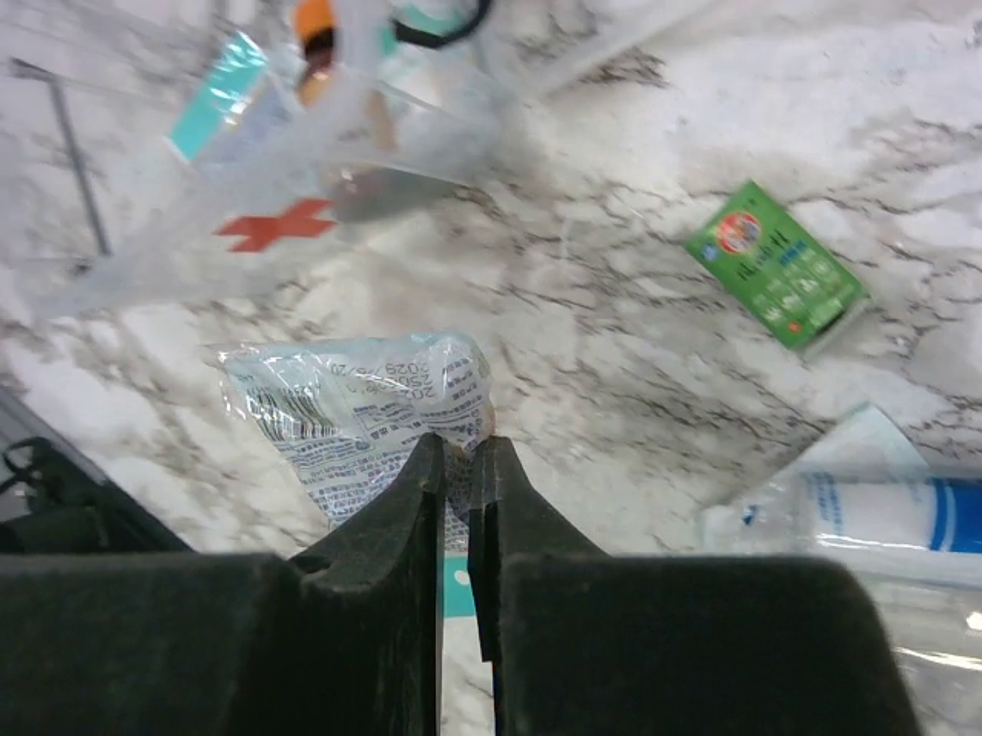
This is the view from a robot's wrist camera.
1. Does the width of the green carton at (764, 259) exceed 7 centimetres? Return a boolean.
False
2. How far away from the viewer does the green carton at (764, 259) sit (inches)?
Roughly 8.5 inches
